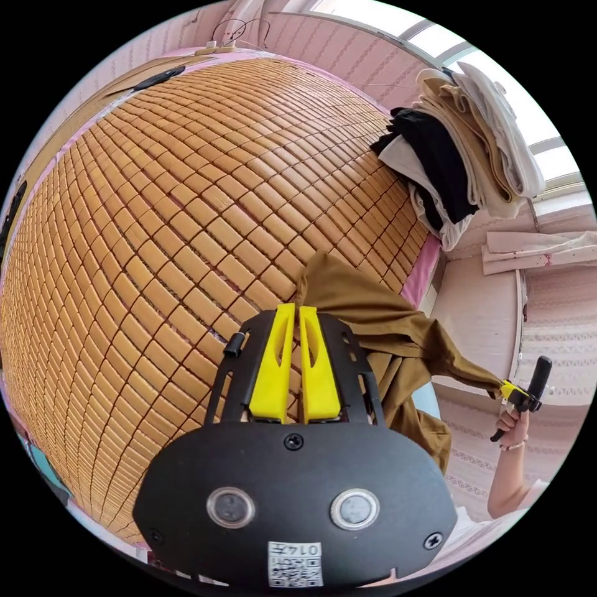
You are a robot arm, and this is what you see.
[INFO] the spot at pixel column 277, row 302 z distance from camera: 19 centimeters
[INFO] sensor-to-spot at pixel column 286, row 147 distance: 21 centimeters
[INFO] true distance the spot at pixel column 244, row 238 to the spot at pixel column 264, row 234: 2 centimeters
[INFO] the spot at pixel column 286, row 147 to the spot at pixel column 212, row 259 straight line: 21 centimeters
